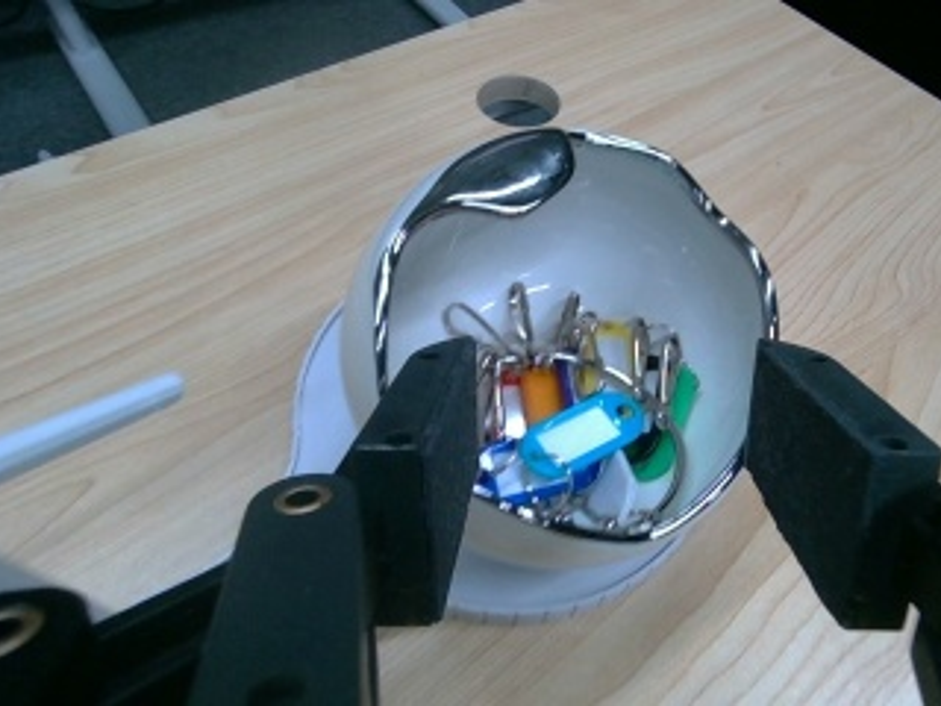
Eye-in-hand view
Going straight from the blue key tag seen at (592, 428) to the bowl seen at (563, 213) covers 8.0 centimeters.
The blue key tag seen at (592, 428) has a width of 1.9 centimeters.
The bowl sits 23.6 centimeters from the camera.
